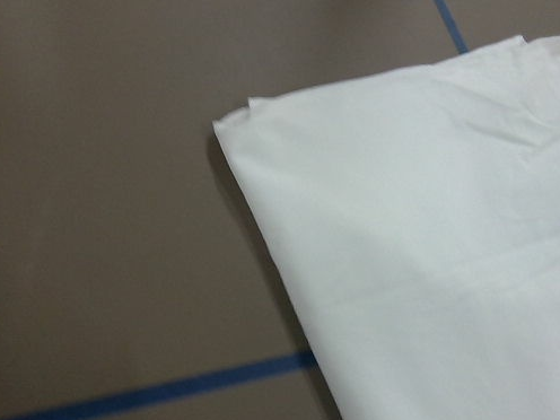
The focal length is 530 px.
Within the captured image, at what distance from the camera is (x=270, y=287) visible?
11.77 inches

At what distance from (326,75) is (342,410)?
0.749ft

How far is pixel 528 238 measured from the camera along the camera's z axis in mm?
359

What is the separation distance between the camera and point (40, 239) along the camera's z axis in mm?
279

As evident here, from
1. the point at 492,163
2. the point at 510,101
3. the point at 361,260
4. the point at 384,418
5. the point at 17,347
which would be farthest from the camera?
the point at 510,101

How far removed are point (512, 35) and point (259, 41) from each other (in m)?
0.23

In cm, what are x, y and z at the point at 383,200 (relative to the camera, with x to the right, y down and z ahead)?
(6.7, -0.6, 34.2)

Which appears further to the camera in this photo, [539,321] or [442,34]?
[442,34]

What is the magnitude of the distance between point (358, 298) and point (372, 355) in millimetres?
33

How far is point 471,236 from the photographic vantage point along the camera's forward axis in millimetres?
348

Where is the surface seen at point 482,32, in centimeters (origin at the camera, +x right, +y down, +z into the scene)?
(16.9, -14.8, 44.4)

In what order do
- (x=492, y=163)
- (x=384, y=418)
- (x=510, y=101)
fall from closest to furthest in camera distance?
(x=384, y=418), (x=492, y=163), (x=510, y=101)

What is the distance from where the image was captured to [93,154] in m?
0.31

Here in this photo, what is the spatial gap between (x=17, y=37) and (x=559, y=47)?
428 millimetres

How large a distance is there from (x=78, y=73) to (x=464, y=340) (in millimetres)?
287

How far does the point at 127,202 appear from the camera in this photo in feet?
0.99

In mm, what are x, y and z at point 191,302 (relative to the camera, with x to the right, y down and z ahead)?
(-48, 50, 284)

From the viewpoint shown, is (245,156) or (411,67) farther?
(411,67)

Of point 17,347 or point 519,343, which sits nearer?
point 17,347

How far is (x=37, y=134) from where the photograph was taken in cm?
30.5

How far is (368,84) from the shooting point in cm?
38.6

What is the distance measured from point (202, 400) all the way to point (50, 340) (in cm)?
8.2

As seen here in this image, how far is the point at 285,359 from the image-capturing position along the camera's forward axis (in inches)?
11.13
